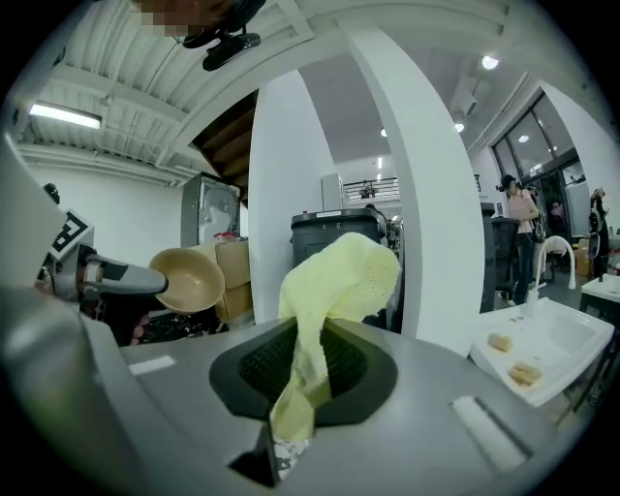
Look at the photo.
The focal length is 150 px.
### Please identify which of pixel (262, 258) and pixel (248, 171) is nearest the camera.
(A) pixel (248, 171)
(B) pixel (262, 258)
(B)

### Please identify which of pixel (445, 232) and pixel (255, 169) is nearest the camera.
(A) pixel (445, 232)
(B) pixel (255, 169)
(A)

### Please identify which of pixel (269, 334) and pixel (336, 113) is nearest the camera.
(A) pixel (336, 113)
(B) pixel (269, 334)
(B)

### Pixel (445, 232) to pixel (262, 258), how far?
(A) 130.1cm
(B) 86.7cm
(B)

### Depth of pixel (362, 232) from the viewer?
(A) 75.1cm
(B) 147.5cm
(A)

